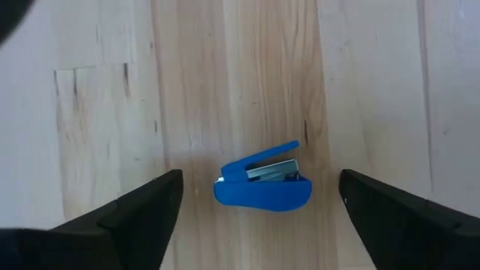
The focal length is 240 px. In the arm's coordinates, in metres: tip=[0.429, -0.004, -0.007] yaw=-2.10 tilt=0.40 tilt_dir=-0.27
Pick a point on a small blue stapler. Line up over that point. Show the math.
Small blue stapler: at (262, 184)
Going straight down, the gripper lands at: (264, 179)
Offset right in the image ≈ 0.000 m
Offset up in the image ≈ 0.000 m
Image right, in the arm's axes = (cos(yaw), sin(yaw)) = (cos(-2.10), sin(-2.10)) = (-0.505, -0.863)
Image up, in the arm's axes = (-sin(yaw), cos(yaw)) = (0.863, -0.505)
Move = offset right · image right + offset up · image up = 0.000 · (-0.505, -0.863) + 0.000 · (0.863, -0.505) = (0.000, 0.000) m
New position = tip + move = (0.429, -0.004) + (0.000, 0.000) = (0.429, -0.004) m
Distance to move = √(0.000² + 0.000²) = 0.000 m
Lined up already (within 0.02 m)? 0.000 < 0.02, so yes
